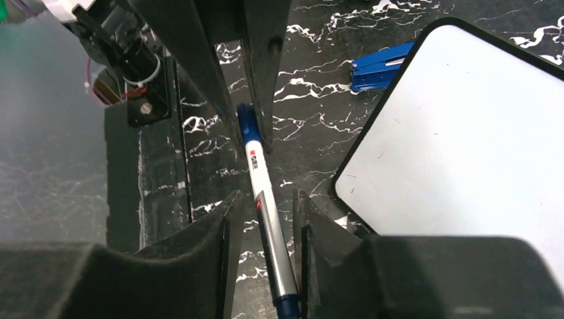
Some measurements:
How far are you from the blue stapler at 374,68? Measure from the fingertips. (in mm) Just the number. 309
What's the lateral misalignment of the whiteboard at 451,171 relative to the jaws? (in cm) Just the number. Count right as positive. +15
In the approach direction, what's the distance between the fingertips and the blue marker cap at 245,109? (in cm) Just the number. 6
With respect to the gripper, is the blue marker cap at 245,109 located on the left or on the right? left
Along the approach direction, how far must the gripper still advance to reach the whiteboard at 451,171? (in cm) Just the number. 6
